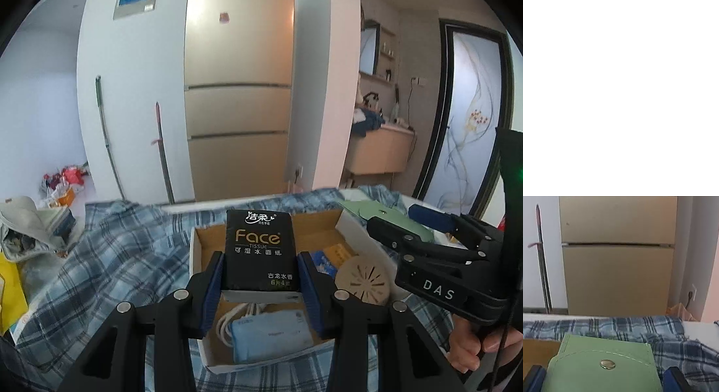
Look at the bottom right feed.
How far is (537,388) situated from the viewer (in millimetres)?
94

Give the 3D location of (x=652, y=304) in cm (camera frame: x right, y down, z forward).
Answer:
(15.9, 5.1, 109.4)

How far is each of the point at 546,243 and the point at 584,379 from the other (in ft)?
4.892

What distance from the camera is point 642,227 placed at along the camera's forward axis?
0.928 metres

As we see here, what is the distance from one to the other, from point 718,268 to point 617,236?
1.910 ft

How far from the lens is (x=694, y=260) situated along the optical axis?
1365 mm

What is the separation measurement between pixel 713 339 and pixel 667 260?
2.247ft

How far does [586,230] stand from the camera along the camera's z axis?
0.932m

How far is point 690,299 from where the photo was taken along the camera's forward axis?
1.451m

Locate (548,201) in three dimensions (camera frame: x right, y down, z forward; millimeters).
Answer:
(-475, -643, 1318)

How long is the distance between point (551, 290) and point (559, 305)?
0.143 m

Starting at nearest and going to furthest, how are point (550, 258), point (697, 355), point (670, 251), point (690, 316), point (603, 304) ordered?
1. point (697, 355)
2. point (670, 251)
3. point (603, 304)
4. point (690, 316)
5. point (550, 258)

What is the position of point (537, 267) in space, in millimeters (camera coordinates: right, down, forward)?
(-619, -208, 1533)

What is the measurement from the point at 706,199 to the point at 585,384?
4.291ft

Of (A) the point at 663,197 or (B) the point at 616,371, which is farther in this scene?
(A) the point at 663,197

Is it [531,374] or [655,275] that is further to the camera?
[655,275]

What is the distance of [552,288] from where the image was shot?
5.280 feet

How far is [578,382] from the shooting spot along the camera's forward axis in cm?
11.0

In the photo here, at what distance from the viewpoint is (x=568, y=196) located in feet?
2.829

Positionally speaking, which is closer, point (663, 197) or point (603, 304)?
point (663, 197)

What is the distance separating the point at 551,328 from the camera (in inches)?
13.65

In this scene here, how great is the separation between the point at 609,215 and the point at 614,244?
0.448 feet

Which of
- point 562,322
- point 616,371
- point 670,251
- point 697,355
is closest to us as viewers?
point 616,371
